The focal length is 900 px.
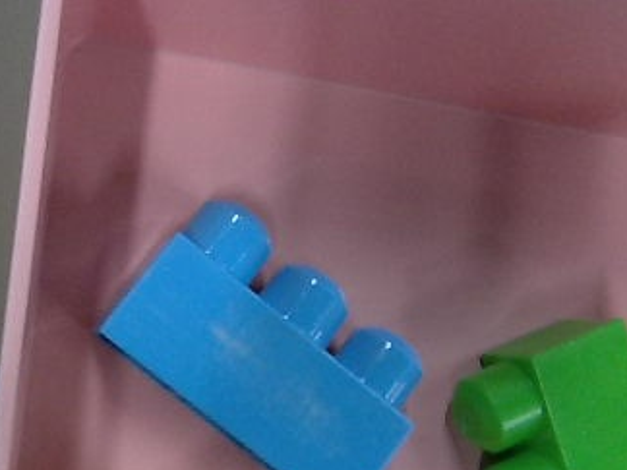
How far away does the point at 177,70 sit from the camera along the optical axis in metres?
0.296

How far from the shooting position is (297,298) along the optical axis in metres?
0.273

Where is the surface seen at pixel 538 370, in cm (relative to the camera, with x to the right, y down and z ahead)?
(7.2, 4.4, 29.7)

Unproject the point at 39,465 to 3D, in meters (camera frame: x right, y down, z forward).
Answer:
(-0.085, 0.072, 0.269)

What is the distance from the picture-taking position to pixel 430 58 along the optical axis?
0.953ft

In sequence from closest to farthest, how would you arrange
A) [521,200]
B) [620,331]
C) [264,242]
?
[264,242]
[620,331]
[521,200]

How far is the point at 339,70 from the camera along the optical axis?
12.02 inches

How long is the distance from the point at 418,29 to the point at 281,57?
1.87 inches

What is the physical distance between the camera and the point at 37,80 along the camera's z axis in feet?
0.599

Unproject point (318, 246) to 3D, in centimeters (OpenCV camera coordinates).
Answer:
(0.1, 0.4, 30.9)

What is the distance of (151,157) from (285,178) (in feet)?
0.152

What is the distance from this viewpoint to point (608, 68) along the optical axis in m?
0.293

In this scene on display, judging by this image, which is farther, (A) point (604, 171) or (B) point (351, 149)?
(A) point (604, 171)

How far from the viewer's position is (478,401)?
30.2 centimetres

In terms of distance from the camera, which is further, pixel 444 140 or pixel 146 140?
pixel 444 140

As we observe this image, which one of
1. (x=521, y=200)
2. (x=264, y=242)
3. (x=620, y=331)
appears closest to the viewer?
(x=264, y=242)

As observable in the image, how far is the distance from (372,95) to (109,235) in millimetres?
105

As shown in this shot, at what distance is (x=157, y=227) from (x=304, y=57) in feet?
0.238

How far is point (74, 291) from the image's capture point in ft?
0.911

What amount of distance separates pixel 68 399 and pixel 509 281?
163 mm

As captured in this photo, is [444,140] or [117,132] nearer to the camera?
[117,132]

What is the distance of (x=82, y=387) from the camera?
0.276 meters

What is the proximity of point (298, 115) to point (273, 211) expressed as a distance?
35 mm
